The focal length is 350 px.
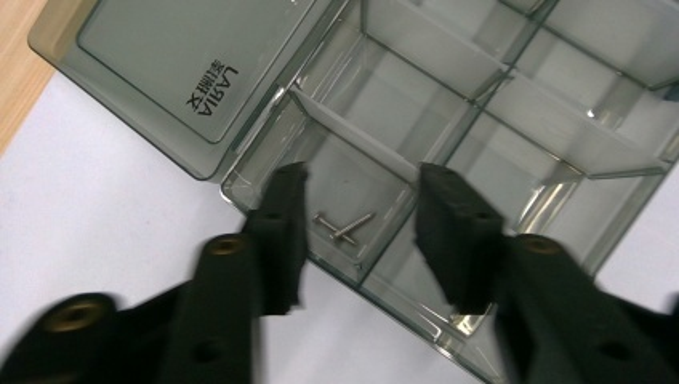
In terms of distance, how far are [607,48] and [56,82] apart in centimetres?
26.8

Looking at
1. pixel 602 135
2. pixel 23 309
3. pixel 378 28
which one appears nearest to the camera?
pixel 602 135

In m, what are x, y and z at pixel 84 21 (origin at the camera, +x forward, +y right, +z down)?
(0.176, -0.131, -0.087)

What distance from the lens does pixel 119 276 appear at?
17.6 centimetres

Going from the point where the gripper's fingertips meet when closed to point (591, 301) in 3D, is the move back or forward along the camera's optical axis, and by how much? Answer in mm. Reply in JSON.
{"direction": "back", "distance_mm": 54}

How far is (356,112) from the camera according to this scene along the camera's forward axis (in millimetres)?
168

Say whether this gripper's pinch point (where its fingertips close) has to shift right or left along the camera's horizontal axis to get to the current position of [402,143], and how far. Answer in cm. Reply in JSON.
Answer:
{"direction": "right", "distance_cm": 2.0}

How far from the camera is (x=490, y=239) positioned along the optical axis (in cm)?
7.5

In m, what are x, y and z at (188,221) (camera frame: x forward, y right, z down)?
(0.174, -0.076, 0.015)

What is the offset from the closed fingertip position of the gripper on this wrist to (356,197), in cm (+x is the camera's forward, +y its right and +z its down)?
(5.6, -0.2, 0.1)

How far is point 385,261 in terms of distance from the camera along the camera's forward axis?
16.6 centimetres

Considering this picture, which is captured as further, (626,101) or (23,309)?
(23,309)

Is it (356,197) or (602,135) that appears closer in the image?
(602,135)

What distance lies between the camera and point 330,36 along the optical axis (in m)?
0.168

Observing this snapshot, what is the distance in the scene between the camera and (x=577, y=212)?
16.0 centimetres

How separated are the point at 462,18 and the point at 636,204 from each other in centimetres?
11.8

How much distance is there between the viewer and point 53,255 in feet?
0.587

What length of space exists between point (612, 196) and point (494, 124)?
63 millimetres

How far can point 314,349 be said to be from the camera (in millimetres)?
168

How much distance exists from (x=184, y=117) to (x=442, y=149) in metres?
0.121

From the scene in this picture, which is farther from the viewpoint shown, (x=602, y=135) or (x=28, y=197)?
(x=28, y=197)

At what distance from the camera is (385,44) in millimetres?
165

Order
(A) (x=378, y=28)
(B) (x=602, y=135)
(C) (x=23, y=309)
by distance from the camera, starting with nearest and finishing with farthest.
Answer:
(B) (x=602, y=135), (A) (x=378, y=28), (C) (x=23, y=309)

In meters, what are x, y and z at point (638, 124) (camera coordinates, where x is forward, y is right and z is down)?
(0.159, 0.138, -0.032)

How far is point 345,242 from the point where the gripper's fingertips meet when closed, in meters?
0.061

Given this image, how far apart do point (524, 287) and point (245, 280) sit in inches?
2.00

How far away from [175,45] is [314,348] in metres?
0.161
